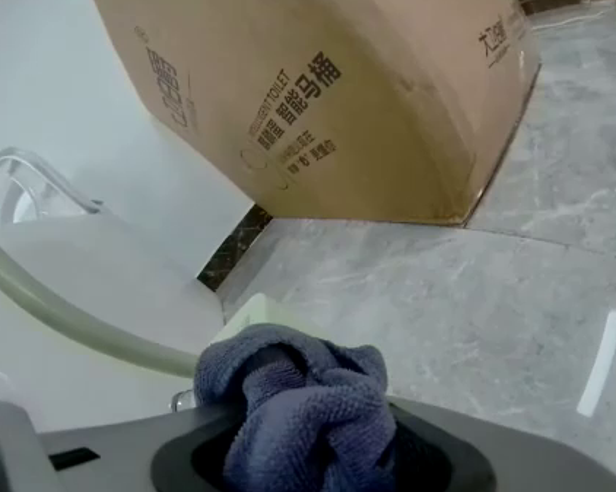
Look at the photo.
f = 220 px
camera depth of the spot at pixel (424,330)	6.1 inches
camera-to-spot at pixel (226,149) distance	19.5 inches
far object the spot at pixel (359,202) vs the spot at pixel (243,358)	The spot at pixel (359,202)
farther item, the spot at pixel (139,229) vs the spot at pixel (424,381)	The spot at pixel (139,229)
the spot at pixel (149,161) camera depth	28.0 inches
